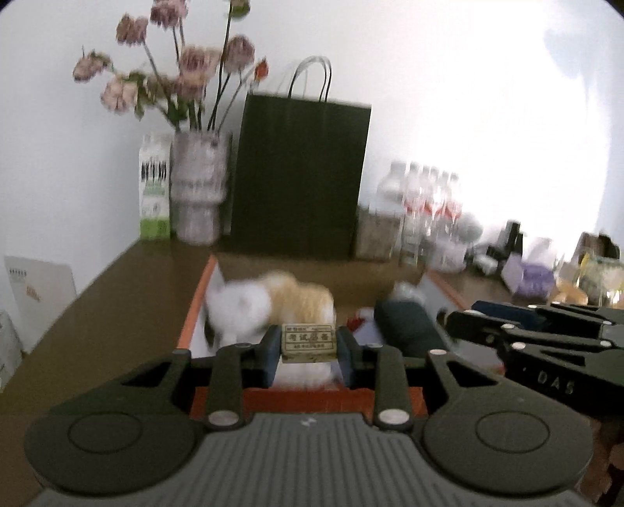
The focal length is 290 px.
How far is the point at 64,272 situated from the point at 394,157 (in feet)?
3.49

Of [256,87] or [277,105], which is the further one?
[256,87]

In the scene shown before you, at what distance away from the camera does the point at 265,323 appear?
301 millimetres

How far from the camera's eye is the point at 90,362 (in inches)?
10.01

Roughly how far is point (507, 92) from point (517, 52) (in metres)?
0.16

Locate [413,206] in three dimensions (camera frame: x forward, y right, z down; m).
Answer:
(0.660, 0.249, -0.131)

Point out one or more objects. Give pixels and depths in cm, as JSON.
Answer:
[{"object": "orange box", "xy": [194, 312], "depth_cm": 27.2}]

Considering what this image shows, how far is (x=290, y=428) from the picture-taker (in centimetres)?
5.5

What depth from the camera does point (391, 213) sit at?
0.61 m

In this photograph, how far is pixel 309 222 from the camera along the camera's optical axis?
599 millimetres

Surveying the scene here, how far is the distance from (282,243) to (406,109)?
450 millimetres

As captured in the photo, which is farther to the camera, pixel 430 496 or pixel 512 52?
pixel 512 52

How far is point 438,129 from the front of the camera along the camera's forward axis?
64.3 cm

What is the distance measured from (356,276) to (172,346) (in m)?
0.28

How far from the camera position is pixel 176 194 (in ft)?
1.82

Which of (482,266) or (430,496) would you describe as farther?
(482,266)

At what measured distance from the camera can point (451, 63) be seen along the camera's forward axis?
1.857 ft

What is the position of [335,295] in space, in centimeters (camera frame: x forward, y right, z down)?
(44.2, 3.9, 5.2)
